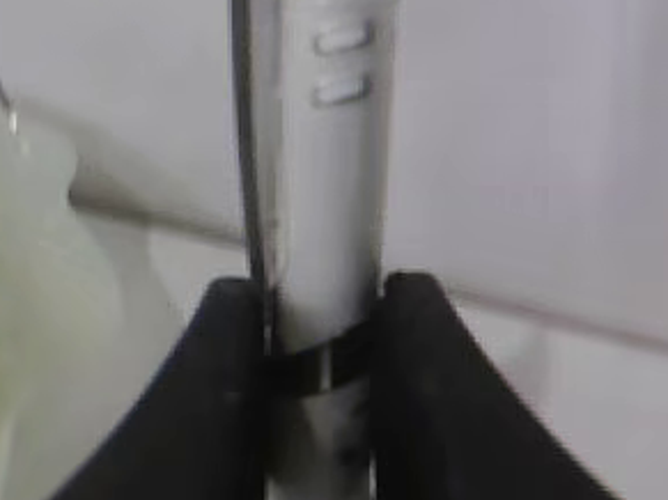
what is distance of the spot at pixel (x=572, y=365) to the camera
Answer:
322 millimeters
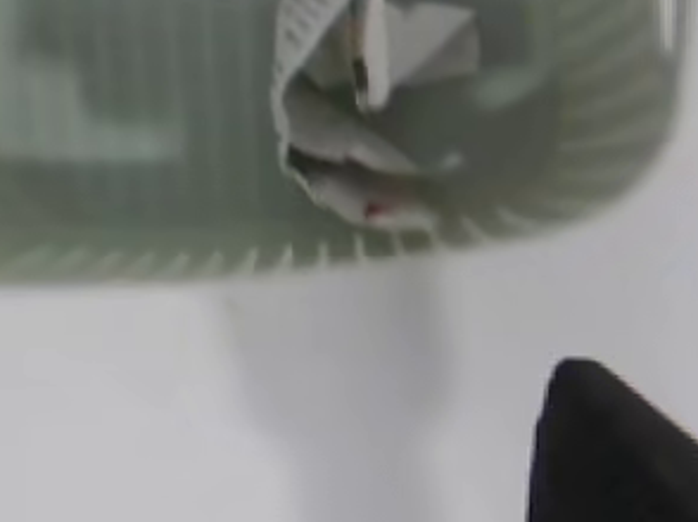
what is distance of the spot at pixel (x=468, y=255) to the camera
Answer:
347 millimeters
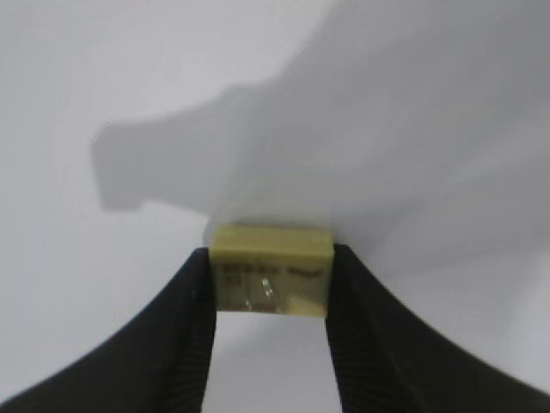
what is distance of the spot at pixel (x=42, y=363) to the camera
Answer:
144 millimeters
